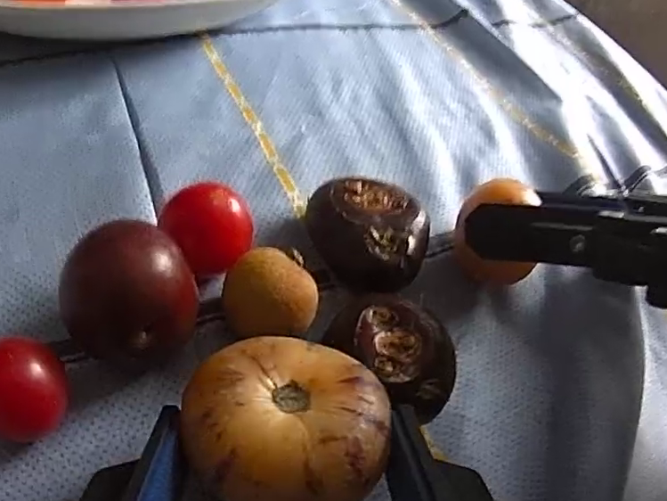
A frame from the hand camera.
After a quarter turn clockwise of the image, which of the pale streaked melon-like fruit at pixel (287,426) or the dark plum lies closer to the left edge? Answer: the pale streaked melon-like fruit
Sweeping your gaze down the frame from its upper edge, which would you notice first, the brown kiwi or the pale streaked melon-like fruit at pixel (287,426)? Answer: the brown kiwi
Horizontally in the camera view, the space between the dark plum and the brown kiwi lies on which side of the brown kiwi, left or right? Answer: left
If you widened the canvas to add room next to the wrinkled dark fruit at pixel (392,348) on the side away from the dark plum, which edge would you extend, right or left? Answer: right
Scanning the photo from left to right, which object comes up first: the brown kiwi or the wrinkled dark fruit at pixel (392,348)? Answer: the brown kiwi
